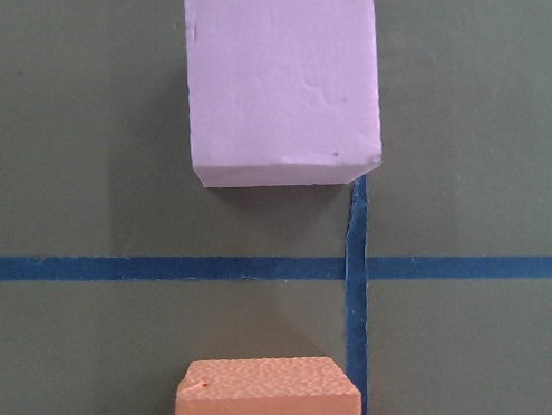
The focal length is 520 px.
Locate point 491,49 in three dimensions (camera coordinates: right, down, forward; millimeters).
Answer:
(101, -74, 240)

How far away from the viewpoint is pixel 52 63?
0.736ft

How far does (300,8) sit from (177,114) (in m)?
0.079

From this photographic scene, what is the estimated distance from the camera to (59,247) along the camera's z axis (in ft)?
0.720

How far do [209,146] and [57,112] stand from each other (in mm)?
92

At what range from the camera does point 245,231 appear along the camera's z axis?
22.5cm

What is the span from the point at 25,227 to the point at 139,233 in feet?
0.153

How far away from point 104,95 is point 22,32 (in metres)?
0.043

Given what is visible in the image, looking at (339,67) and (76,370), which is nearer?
(339,67)

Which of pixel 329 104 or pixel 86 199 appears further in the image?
pixel 86 199

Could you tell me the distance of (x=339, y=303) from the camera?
0.226 meters

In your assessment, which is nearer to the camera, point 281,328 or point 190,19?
point 190,19

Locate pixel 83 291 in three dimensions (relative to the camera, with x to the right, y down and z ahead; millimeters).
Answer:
(-80, 35, 219)

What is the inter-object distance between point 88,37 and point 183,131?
0.057 meters

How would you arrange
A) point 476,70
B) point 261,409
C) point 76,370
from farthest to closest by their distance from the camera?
point 476,70 > point 76,370 > point 261,409

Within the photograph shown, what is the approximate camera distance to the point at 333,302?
8.90 inches

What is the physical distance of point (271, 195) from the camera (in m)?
0.227

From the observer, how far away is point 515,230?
235mm

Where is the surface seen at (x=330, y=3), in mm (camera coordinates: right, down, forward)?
(18, -68, 173)

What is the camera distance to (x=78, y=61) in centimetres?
22.5

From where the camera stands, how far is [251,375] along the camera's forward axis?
0.628ft

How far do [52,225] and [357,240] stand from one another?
0.129 m

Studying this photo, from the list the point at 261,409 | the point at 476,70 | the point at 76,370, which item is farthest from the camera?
the point at 476,70
